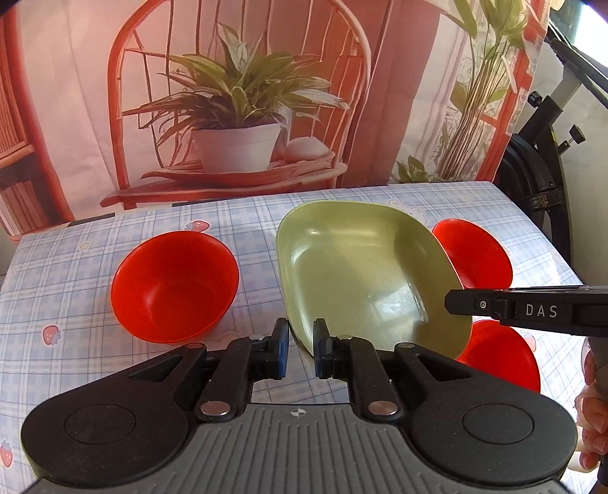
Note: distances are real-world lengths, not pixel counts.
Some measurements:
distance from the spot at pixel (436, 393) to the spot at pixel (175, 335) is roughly 23.4 cm
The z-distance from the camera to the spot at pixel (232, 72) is 33.2 cm.
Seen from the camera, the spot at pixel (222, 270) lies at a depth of 25.4 cm.
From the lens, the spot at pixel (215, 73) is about 32.4 cm away.
